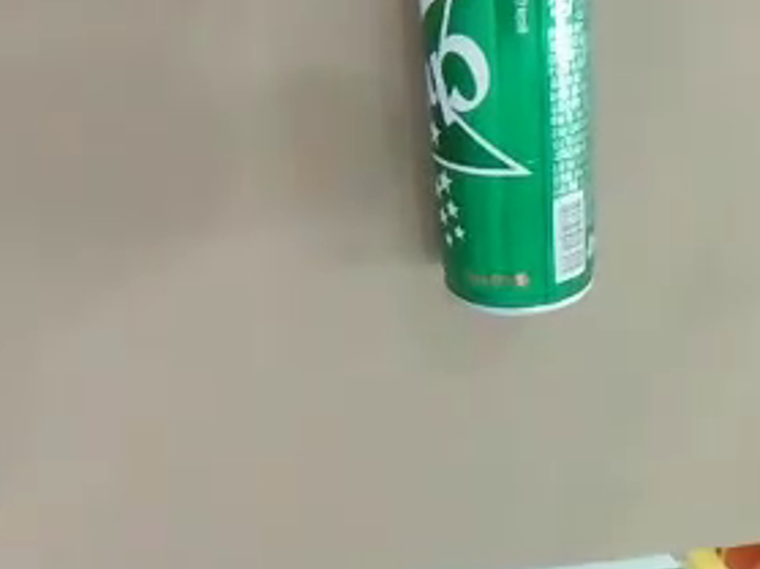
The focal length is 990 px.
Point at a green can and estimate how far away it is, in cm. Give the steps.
Position in the image: (508, 96)
Endpoints: (428, 100), (591, 95)
Size in pixels = sqrt((591 - 428)**2 + (100 - 95)**2) = 163 px
Real size ~ 5.0 cm
Depth = focal length * real size / size in pixels = 990 * 5.0 / 163 = 30.4 cm
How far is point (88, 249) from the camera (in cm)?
30.1
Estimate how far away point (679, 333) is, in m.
0.425
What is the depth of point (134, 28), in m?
0.270
